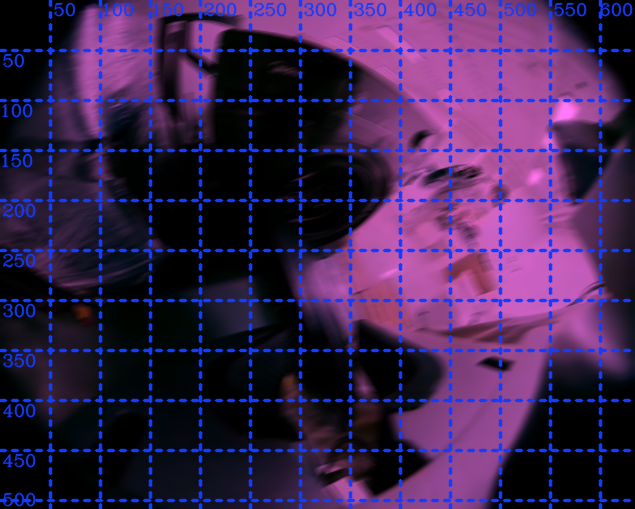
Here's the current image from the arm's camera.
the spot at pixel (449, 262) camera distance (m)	2.17
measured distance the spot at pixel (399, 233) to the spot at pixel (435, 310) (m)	1.11
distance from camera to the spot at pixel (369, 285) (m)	1.05
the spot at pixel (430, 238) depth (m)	2.37
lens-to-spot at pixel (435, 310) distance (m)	1.31
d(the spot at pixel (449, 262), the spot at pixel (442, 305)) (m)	1.44
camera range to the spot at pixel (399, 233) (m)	1.96
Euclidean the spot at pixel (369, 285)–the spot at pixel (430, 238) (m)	2.18
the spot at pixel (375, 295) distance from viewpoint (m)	1.16
